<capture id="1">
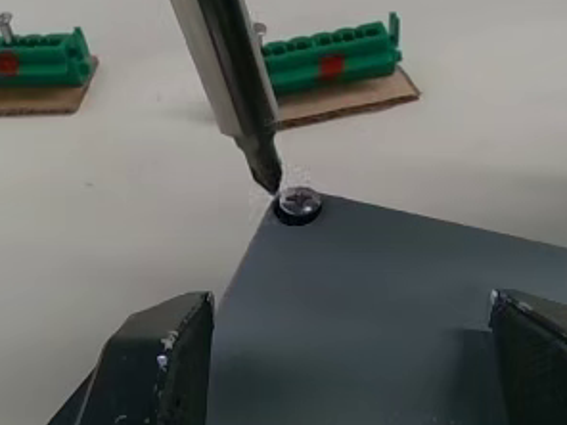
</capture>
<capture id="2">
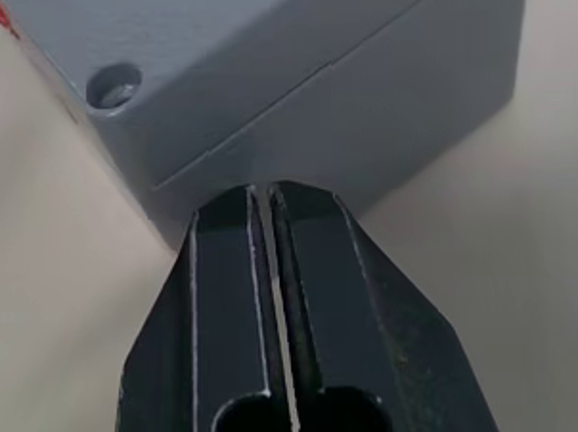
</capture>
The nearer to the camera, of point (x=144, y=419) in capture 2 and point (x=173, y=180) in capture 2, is point (x=144, y=419) in capture 2.
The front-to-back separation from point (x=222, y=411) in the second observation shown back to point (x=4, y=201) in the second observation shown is 7.3cm.
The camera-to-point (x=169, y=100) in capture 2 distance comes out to 8.2cm.
